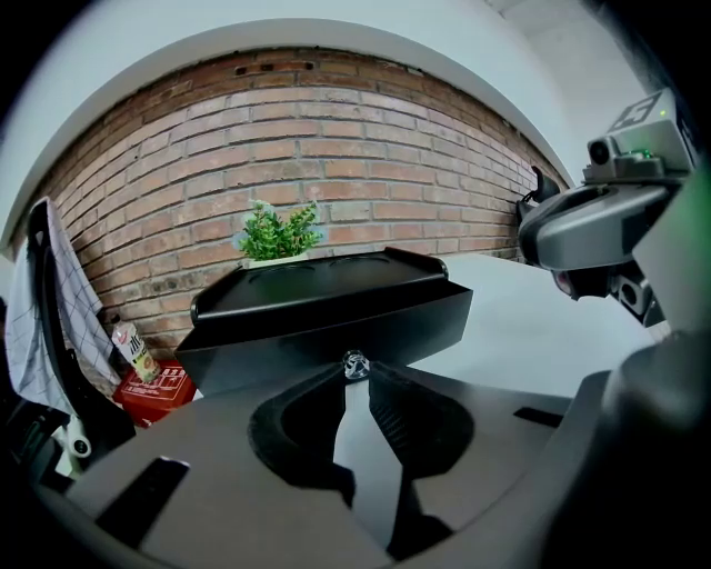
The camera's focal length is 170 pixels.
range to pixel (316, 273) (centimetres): 19.5
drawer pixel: (332, 332)
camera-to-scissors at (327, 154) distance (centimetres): no scissors visible
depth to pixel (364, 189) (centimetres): 43.3
